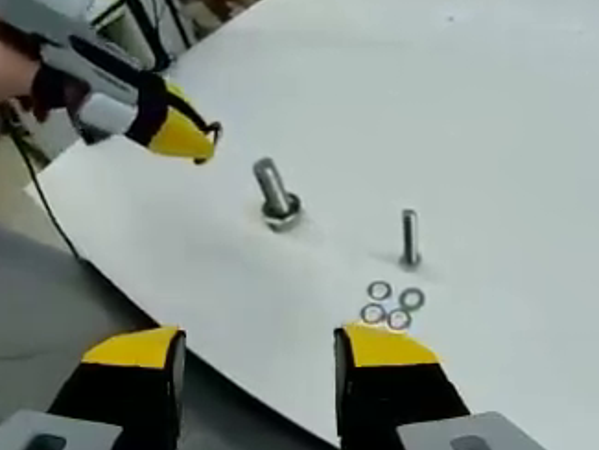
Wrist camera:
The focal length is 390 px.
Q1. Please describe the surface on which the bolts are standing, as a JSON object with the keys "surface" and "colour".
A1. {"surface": "tabletop", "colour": "white"}

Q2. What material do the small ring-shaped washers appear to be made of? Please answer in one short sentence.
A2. The washers appear to be made of metal.

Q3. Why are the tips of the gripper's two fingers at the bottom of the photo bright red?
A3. They are yellow, not red.

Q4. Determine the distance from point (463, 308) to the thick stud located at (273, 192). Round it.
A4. Roughly 18 centimeters.

